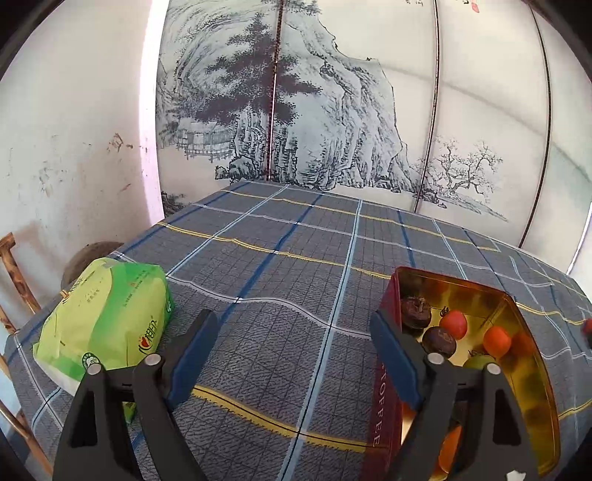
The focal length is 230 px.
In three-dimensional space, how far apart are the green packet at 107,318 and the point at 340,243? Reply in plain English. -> 0.328 metres or so.
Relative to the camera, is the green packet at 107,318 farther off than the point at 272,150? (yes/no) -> no
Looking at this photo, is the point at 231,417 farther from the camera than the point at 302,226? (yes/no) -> no
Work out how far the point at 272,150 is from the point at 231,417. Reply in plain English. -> The distance is about 0.704 metres.
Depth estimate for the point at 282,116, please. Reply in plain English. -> About 0.609 metres from the camera.
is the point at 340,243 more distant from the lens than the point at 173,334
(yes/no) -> yes
